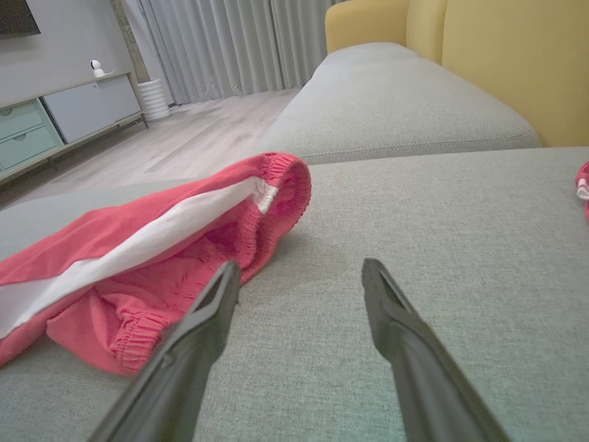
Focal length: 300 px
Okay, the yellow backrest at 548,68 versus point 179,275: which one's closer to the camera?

The closer one is point 179,275.

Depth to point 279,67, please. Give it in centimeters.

Depth: 342.8 centimeters.

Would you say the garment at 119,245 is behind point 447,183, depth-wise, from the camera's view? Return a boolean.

False

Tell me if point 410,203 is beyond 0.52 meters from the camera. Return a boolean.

False

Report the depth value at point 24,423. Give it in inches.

I'd say 6.3 inches.

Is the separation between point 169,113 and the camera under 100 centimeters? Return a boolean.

False

